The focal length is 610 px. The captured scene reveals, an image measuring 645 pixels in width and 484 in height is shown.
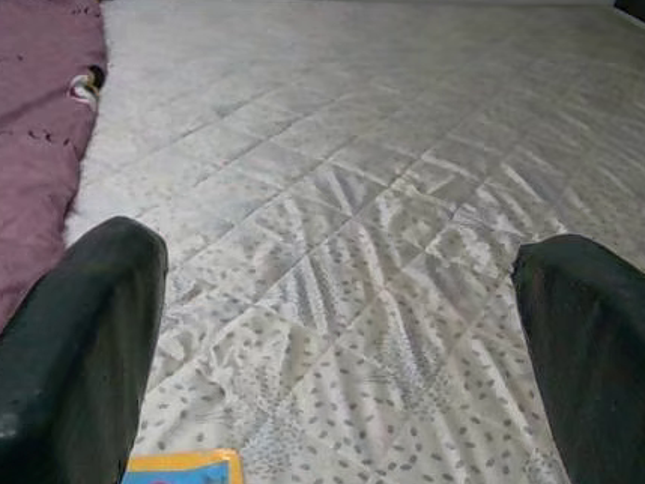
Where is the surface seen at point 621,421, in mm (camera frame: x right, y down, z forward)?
(36, 21, 75)

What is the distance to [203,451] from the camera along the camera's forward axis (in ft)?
1.491

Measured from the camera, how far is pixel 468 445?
49.2cm

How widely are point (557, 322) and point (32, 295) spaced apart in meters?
0.072

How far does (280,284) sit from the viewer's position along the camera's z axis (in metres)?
0.615

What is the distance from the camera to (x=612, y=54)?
1.297m

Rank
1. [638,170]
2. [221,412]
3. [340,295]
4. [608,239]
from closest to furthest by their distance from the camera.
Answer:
[221,412]
[340,295]
[608,239]
[638,170]

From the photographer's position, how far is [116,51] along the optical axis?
3.367 feet

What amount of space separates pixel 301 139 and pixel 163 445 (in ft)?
1.647

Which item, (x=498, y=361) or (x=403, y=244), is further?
(x=403, y=244)

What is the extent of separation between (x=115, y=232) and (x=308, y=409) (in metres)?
0.438

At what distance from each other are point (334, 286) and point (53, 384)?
0.563 meters

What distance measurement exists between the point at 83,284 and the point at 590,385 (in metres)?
0.066

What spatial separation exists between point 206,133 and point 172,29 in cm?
40.4

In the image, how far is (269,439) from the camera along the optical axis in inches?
18.79

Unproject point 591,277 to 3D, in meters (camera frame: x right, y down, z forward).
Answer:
(0.036, 0.005, 0.084)

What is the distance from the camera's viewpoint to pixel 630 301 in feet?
0.254

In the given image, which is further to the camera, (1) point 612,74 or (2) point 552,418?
(1) point 612,74

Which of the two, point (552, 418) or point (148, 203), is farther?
point (148, 203)

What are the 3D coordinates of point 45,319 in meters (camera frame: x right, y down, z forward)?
(-0.031, 0.009, 0.067)

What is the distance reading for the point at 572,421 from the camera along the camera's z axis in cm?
8.8

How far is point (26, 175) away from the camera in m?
0.667

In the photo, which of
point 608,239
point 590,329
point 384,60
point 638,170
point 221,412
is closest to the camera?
point 590,329
